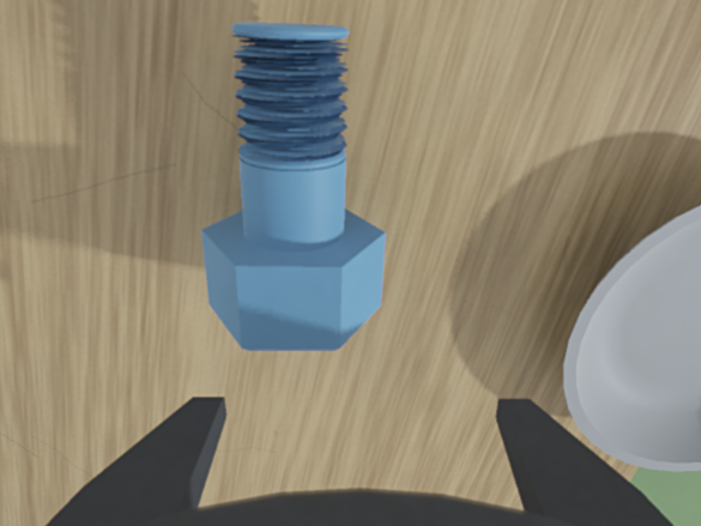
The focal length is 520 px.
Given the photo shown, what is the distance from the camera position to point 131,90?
10.5cm

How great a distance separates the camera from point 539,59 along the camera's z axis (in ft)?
0.345

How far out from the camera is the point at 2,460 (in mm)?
147

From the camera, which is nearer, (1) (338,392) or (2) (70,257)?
(2) (70,257)

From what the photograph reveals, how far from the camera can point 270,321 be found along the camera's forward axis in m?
0.094

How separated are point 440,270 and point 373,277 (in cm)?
2.8

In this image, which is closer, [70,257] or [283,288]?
[283,288]

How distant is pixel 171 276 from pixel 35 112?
4.3 centimetres

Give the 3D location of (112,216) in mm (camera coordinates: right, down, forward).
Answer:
(-53, -10, 117)

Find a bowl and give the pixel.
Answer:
[664,348]

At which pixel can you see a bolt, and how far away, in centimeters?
[292,201], 9.0 centimeters

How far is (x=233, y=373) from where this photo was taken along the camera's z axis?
0.137 metres

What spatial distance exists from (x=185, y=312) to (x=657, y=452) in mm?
127

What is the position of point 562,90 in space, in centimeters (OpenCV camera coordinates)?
(4.4, -3.6, 10.8)

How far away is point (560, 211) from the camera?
0.394 ft

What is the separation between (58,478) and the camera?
15.1 cm

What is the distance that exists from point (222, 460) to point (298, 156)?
0.101m

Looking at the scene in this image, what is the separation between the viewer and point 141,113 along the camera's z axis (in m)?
0.107
